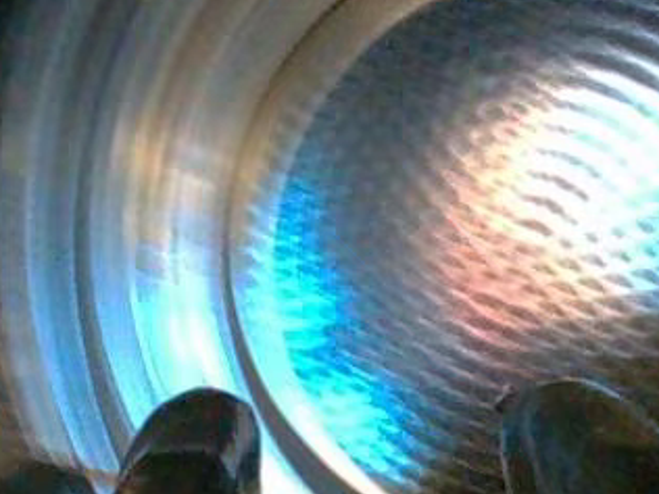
Estimate the camera's range to pixel column 169, row 492. I need it in millimeters. Return JSON. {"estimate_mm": 68}
the depth at pixel column 651, row 221? I need it in millimeters. Return JSON. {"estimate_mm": 426}
What depth would a depth sensor at the camera report for pixel column 472, row 380? I need it in millimeters. Return JSON. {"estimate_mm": 461}
